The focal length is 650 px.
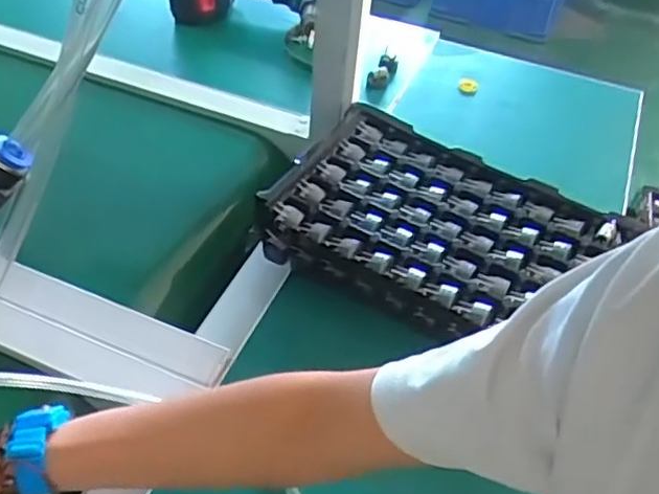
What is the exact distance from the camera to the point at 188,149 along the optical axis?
0.862 metres

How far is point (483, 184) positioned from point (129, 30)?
24.33 inches

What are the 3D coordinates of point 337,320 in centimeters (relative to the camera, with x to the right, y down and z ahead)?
(0.8, 7.2, 63.9)

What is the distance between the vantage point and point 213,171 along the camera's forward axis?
34.50 inches

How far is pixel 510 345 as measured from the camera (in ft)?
1.005

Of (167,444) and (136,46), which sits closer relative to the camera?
(167,444)

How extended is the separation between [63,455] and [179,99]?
53.9 centimetres

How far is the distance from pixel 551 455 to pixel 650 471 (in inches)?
2.31

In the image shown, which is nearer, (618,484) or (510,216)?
(618,484)

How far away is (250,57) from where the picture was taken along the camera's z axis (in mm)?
902

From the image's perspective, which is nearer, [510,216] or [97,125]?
[510,216]

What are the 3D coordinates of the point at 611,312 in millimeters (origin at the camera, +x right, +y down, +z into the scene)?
(112, 26, 260)

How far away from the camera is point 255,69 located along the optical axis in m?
0.901

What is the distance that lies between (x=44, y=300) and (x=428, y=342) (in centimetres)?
35.1

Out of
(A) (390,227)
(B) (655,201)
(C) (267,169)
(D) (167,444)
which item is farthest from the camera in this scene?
(B) (655,201)

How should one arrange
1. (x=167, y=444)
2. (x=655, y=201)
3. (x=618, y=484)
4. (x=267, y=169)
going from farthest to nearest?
(x=655, y=201)
(x=267, y=169)
(x=167, y=444)
(x=618, y=484)

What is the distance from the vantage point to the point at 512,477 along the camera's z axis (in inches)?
12.82

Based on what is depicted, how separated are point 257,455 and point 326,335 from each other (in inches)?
10.22

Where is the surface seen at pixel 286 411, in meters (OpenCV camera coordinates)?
(-0.026, 0.099, 0.392)

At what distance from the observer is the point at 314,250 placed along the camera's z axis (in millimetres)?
614

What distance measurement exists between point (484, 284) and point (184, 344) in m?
0.267

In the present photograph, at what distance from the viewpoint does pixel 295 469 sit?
1.305 ft

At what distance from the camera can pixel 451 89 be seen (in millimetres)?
888
